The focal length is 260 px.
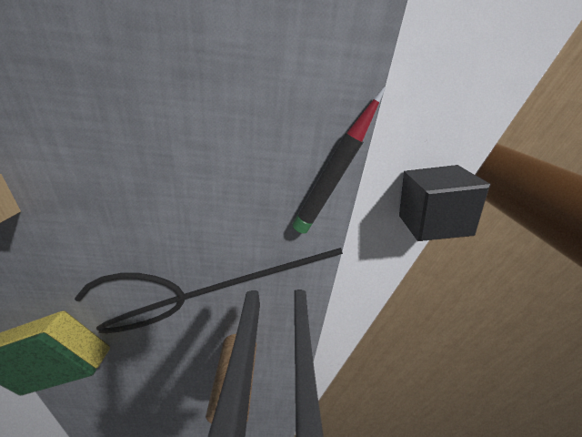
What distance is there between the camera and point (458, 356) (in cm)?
182.5

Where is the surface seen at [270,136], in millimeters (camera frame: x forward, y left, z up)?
(155, 12, 49)

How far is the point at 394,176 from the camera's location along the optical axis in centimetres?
16.9

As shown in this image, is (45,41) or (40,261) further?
(40,261)

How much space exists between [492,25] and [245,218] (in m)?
0.17

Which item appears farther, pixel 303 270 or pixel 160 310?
pixel 160 310

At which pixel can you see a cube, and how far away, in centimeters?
(442,202), 14.1 centimeters

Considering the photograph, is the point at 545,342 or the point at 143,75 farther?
the point at 545,342

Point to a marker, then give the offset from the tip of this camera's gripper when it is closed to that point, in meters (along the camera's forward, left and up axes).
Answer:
[336,167], offset (0.022, -0.034, 0.069)

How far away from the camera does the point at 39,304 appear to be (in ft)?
0.74

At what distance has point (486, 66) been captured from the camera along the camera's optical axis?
138 mm

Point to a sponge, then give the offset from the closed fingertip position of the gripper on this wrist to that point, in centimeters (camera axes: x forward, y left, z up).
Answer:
(48, 353), offset (8.4, 19.3, -7.2)

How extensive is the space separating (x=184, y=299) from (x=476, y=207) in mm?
217

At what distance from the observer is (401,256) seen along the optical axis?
0.20 meters

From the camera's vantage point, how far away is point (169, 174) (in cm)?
16.6

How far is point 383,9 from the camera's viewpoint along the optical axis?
125mm

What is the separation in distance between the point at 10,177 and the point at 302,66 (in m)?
0.20

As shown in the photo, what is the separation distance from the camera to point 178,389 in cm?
29.8

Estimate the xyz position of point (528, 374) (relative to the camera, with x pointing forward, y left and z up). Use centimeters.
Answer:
(195.0, -178.3, -116.9)

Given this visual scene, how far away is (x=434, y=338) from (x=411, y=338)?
0.496 ft
